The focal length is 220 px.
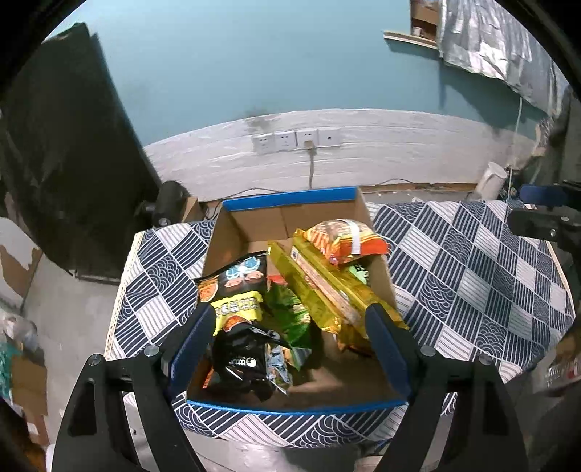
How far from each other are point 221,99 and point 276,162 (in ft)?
1.167

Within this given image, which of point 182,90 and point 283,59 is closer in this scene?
point 283,59

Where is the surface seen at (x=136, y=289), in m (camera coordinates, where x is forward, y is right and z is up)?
(0.399, -0.333, -0.097)

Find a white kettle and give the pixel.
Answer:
[490, 180]

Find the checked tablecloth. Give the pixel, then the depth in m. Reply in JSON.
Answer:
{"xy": [472, 276], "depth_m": 0.331}

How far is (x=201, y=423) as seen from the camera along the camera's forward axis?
0.234m

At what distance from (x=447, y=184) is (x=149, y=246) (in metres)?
1.312

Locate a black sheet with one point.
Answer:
(65, 163)

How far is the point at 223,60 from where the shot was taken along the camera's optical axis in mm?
537

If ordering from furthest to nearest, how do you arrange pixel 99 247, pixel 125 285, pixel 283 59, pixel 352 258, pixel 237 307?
pixel 99 247, pixel 283 59, pixel 125 285, pixel 352 258, pixel 237 307

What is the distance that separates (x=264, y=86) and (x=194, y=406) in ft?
2.913

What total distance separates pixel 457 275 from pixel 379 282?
222mm

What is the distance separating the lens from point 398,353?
0.237 feet

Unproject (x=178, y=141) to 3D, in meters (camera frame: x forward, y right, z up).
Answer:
(0.787, -0.469, 0.436)

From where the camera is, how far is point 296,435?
22.0 centimetres

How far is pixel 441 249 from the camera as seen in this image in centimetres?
37.1

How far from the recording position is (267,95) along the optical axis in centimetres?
66.3

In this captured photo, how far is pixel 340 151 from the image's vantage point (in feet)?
2.798

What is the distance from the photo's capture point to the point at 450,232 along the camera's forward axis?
38.9 cm

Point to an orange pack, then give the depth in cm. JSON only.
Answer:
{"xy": [345, 240], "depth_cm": 24.6}

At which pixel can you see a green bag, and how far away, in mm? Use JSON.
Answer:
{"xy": [291, 320], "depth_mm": 268}

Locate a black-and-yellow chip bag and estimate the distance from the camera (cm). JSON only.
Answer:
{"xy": [236, 287], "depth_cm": 20.2}

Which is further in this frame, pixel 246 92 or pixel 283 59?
pixel 246 92
